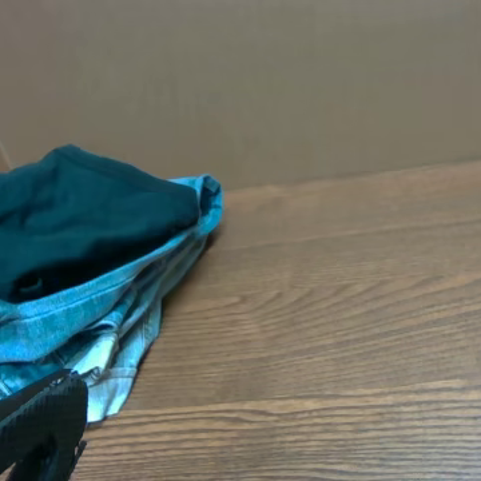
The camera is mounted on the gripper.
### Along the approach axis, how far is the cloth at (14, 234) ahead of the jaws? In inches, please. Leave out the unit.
7.9

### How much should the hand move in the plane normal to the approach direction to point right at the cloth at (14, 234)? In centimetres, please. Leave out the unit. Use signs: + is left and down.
(19.7, 5.6)

